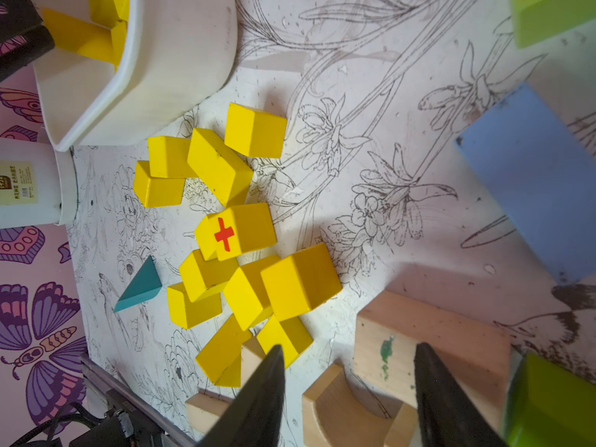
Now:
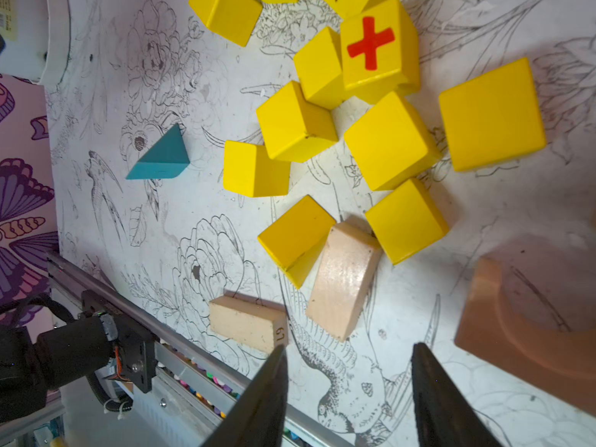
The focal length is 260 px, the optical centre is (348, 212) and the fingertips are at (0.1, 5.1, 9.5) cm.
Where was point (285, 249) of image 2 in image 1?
[213, 366]
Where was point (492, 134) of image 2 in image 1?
[288, 301]
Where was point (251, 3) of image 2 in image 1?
[175, 180]
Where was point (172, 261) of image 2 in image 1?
[162, 364]
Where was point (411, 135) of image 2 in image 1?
[252, 298]
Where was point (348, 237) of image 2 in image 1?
[252, 353]
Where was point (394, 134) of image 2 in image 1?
[245, 296]
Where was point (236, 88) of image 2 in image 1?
[180, 232]
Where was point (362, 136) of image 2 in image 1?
[231, 294]
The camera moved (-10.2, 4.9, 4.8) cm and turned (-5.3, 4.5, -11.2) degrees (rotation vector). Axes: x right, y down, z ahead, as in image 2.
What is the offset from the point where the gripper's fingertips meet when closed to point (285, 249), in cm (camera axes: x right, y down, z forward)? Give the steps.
Same point in image 1: (213, 366)
Lens distortion: small
With the camera's turn undone = (213, 366) rotated by (5.3, -4.5, 11.2) degrees = (167, 311)
Parallax in x = 167 - 285 = -118 px
Pixels from centre = 167 - 348 = -181 px
Depth = (focal length × move right - pixels from centre × move ahead) / parallax = (260 × (-10.2) - (-181) × 4.8) / (-118) = (-2652 - (-868.8)) / (-118) = -1783.2 / (-118) = 15.1 cm
Right of the camera ≈ -3.7 cm
Down from the camera ≈ 2.0 cm
From the fingertips = (right, down, depth) - fingertips = (-3.7, 2.0, 15.1) - (0.1, 5.1, 9.5) = (-3.8, -3.1, 5.6) cm
Would closing now pinch that exact spot? no
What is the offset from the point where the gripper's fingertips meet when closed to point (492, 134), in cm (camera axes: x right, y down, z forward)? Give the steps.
Same point in image 1: (288, 301)
Lens distortion: small
With the camera's turn undone = (288, 301) rotated by (5.3, -4.5, 11.2) degrees = (254, 262)
Parallax in x = 254 - 492 = -238 px
Pixels from centre = 254 - 348 = -94 px
Depth = (focal length × move right - pixels from centre × move ahead) / parallax = (260 × (-10.2) - (-94) × 4.8) / (-238) = (-2652 - (-451.2)) / (-238) = -2200.8 / (-238) = 9.2 cm
Right of the camera ≈ 5.1 cm
Down from the camera ≈ -2.6 cm
From the fingertips = (right, down, depth) - fingertips = (5.1, -2.6, 9.2) - (0.1, 5.1, 9.5) = (5.0, -7.7, -0.3) cm
Would closing now pinch that exact spot? no
